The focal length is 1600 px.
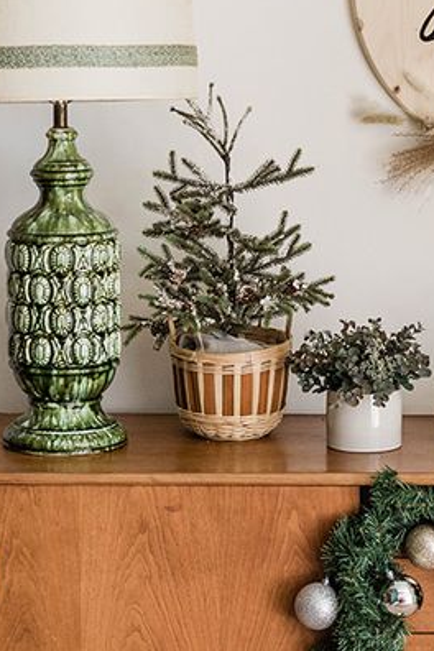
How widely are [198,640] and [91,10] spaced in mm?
944

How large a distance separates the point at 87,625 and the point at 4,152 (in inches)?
33.9

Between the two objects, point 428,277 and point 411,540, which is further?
point 428,277

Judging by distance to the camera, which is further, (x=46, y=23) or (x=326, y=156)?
(x=326, y=156)

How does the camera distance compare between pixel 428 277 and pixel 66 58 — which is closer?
pixel 66 58

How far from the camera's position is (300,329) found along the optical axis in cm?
277

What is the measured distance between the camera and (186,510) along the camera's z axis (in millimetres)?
2389

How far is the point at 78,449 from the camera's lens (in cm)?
250

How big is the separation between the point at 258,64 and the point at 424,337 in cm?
55

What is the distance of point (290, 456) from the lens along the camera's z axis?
2475 mm

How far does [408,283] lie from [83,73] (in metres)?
0.75

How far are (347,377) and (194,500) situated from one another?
301mm

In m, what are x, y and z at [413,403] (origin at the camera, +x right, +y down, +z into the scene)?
(0.35, 0.14, 2.80)

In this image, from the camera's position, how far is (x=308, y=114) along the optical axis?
8.99 feet

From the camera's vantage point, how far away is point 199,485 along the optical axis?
2.38 metres

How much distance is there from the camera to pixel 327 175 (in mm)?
2754

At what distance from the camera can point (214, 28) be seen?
274cm

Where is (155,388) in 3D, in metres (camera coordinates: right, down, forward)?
(-0.11, 0.11, 2.83)

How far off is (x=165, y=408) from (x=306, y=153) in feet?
1.68

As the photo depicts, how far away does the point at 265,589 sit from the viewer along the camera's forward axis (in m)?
2.40

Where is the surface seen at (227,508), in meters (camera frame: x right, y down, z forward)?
(0.02, 0.27, 2.38)
